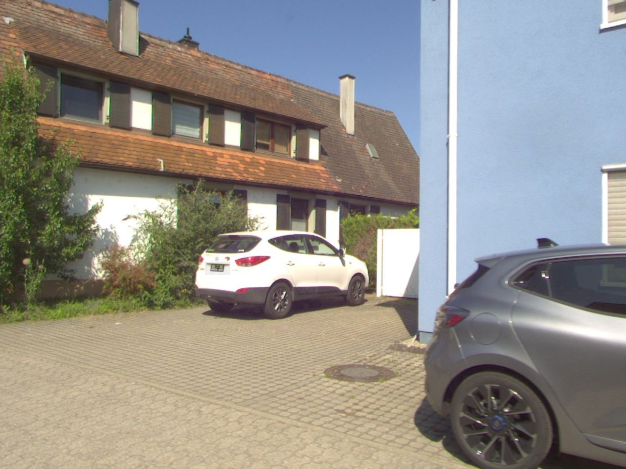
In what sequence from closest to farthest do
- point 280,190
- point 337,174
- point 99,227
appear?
point 99,227 < point 280,190 < point 337,174

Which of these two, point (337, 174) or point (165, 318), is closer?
point (165, 318)

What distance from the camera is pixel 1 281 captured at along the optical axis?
9.34 metres

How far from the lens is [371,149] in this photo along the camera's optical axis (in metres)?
19.6

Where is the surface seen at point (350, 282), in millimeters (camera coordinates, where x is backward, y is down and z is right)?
(-10914, 1068, 873)

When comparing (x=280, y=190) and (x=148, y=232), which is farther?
(x=280, y=190)

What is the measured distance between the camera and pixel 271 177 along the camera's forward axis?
14.5m

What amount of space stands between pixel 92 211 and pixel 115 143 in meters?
1.92

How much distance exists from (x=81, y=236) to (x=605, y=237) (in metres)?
9.47

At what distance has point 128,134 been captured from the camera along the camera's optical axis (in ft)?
40.3

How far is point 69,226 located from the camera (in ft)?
32.9

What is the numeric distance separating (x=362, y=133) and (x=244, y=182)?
8241mm

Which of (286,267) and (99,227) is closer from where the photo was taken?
(286,267)

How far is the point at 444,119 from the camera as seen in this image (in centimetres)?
635

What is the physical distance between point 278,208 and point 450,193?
29.0ft

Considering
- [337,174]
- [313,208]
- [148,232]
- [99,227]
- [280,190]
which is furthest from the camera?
[337,174]

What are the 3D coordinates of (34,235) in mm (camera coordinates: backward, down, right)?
(-9343, 19, -5331)

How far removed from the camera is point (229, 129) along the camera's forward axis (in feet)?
47.4

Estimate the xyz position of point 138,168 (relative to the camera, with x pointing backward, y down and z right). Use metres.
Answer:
(-11.58, -1.51, -4.17)

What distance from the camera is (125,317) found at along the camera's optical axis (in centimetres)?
920

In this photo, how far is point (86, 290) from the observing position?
11.0 meters

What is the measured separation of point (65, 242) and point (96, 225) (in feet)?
5.56

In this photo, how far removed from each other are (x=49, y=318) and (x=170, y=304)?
7.70ft
